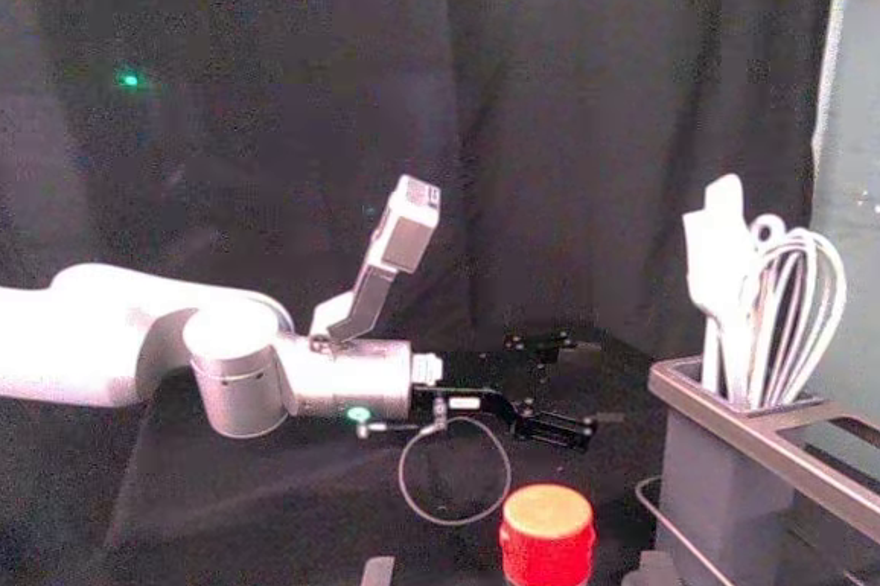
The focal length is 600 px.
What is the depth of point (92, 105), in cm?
67.1
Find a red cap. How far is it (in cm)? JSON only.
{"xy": [547, 535], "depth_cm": 17.7}
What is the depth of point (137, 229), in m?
0.73
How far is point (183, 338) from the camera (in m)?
0.39
